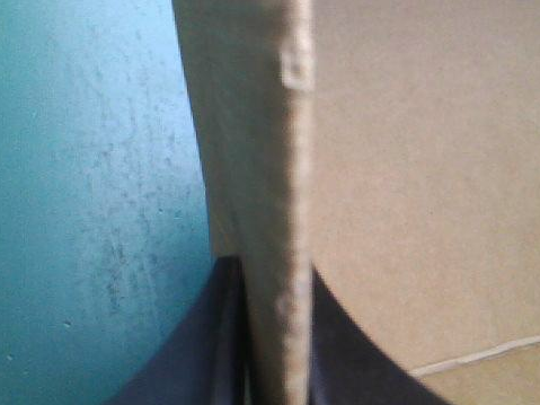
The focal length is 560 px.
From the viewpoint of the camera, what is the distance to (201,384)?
0.245ft

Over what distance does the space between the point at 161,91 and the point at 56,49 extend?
0.07 metres

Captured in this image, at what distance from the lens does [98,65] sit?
32.8cm

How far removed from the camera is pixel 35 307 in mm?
290

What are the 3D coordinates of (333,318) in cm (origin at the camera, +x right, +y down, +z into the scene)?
(1.0, 1.8, 9.2)

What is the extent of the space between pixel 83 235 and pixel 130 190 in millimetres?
35

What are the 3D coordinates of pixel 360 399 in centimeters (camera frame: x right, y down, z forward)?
(1.1, 2.4, 7.0)

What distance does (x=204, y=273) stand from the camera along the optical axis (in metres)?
0.31

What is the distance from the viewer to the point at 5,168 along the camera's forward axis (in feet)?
0.99

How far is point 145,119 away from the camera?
0.33 meters

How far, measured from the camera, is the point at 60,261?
0.30m

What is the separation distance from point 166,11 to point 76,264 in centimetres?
16.6

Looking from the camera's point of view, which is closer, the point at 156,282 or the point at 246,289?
the point at 246,289

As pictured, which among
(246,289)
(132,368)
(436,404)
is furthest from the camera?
(132,368)

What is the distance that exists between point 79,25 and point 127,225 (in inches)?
5.04

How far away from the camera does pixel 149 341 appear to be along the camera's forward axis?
0.30 meters

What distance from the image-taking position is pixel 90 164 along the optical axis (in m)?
0.31

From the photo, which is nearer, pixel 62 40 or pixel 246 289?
pixel 246 289

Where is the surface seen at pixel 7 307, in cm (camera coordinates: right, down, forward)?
(-13.3, 5.3, 28.8)

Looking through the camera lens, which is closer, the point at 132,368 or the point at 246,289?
the point at 246,289

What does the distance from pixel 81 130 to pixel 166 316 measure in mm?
115

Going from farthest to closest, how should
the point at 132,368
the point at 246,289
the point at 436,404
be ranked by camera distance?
the point at 132,368 > the point at 246,289 > the point at 436,404

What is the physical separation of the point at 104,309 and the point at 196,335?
22.6 cm
